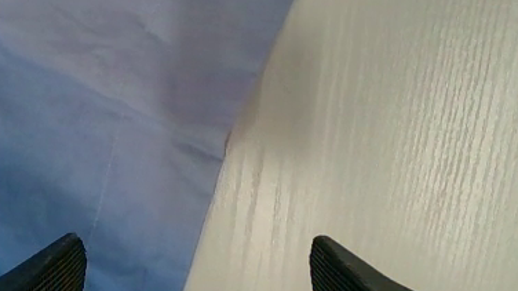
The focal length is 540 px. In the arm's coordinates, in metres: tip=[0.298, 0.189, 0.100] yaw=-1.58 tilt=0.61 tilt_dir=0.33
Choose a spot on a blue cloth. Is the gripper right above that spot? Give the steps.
Blue cloth: pixel (17, 43)
Spot straight below the gripper: (242, 168)
Error right in the picture ≈ -0.090 m
Error up in the picture ≈ 0.049 m
Picture right, in the arm's axes = (cos(yaw), sin(yaw)) = (cos(-1.58), sin(-1.58)) = (-0.009, -1.000)
Picture up, in the arm's axes = (-sin(yaw), cos(yaw)) = (1.000, -0.009)
Move = error right × picture right + error up × picture up = -0.090 × (-0.009, -1.000) + 0.049 × (1.000, -0.009) = (0.050, 0.090) m
Goal = tip + move = (0.298, 0.189) + (0.050, 0.090) = (0.348, 0.279) m
Distance to move = √(0.050² + 0.090²) = 0.103 m
Lined up (within 0.02 m)? 0.103 ≥ 0.02, so no
